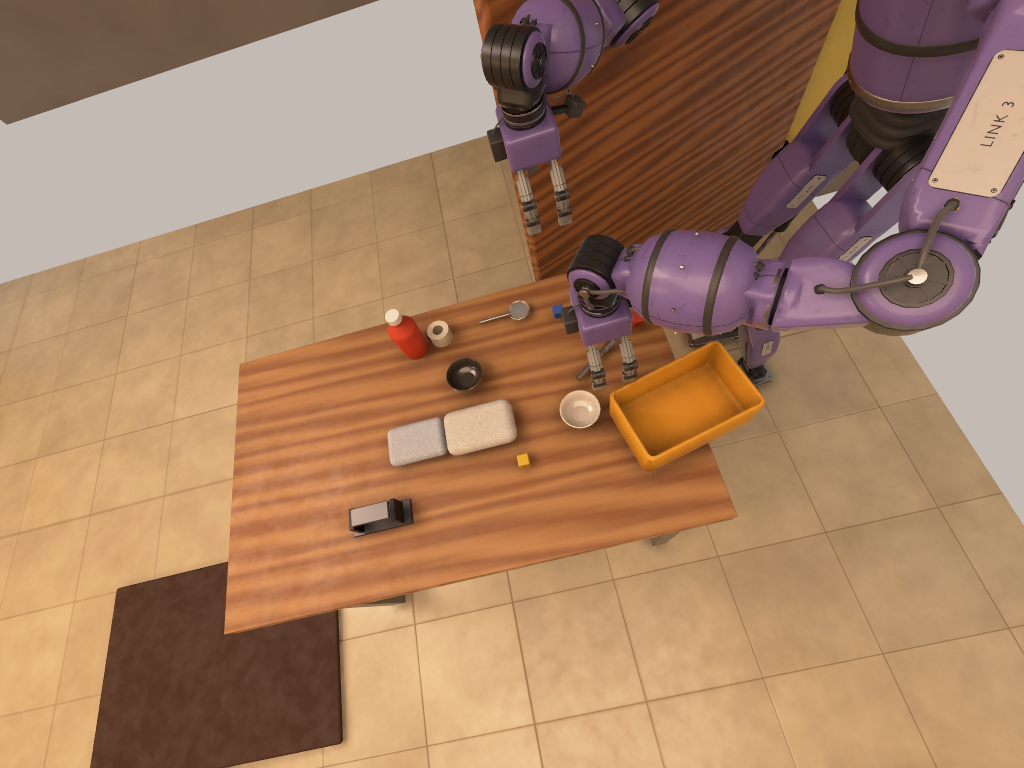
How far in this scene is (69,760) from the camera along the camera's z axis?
4.991ft

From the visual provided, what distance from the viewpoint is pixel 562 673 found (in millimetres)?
1376

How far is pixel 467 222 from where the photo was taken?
2.135m

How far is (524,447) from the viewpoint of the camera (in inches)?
36.11

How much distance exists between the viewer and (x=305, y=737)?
140.7cm

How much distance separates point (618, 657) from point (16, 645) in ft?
6.985

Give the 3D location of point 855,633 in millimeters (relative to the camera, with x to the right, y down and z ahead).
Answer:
(937, 680, 1292)

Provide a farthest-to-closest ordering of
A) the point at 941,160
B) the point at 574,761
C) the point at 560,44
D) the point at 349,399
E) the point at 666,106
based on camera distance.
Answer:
the point at 574,761 → the point at 666,106 → the point at 349,399 → the point at 560,44 → the point at 941,160

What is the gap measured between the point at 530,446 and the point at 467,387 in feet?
0.602

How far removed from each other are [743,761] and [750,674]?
0.203 m

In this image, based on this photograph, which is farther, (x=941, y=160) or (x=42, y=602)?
(x=42, y=602)

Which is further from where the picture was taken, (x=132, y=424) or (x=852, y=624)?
(x=132, y=424)

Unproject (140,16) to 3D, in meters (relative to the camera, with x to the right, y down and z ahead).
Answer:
(-2.236, -2.212, 2.853)

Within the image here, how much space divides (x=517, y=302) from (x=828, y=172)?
2.356 feet

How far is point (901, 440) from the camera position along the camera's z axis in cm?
146.3

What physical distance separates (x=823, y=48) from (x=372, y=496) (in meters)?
1.660

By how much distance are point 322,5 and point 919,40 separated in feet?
11.435

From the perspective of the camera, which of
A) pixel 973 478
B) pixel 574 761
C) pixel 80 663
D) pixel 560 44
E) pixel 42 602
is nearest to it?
pixel 560 44

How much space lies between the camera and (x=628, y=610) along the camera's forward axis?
55.53 inches

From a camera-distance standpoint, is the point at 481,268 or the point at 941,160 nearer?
the point at 941,160

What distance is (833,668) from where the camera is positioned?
1270mm

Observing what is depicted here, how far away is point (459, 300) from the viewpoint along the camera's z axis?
1.971 meters

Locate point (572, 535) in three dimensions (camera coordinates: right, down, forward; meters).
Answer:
(0.107, 0.268, 0.837)
